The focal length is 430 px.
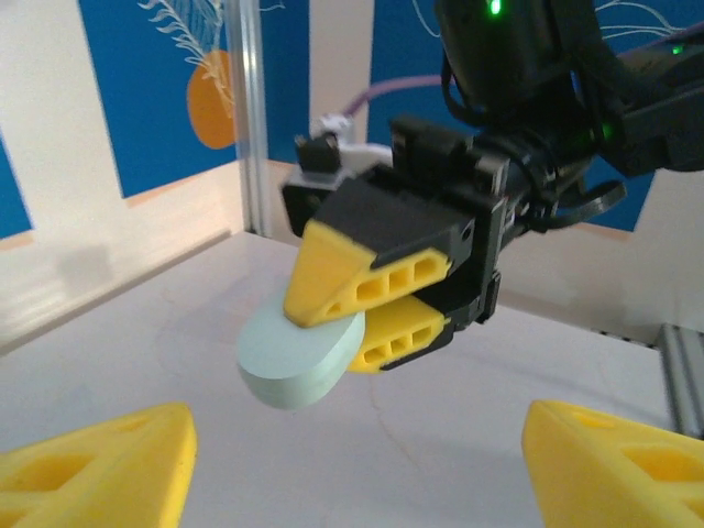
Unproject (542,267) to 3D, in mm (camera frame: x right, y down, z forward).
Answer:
(297, 7, 673)

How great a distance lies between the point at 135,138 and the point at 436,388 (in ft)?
1.763

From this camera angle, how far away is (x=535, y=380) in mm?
508

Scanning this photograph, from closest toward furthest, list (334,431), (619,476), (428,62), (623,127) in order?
(619,476) → (623,127) → (334,431) → (428,62)

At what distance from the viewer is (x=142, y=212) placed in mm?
662

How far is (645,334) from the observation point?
25.28 inches

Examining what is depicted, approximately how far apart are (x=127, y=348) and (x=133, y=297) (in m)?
0.118

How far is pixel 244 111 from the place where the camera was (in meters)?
0.783

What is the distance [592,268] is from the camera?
25.17 inches

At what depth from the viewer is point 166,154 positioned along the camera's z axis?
0.675 metres

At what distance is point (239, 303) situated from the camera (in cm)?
62.8

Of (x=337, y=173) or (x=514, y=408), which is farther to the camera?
(x=514, y=408)

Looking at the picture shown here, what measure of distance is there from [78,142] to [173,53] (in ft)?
0.659

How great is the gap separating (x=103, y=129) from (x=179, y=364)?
1.092ft

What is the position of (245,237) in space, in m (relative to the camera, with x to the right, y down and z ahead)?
(-0.203, -0.050, 0.824)

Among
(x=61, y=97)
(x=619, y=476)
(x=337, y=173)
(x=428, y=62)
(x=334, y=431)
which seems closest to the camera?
(x=619, y=476)

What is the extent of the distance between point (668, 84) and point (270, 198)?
74.7 cm

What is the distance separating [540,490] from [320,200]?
186 millimetres

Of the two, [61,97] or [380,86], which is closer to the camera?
[61,97]

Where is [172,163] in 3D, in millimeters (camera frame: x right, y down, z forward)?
(-289, -160, 690)

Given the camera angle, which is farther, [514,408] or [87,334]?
[87,334]

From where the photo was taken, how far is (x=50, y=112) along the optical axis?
512mm

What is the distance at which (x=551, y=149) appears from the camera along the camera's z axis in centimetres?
21.9
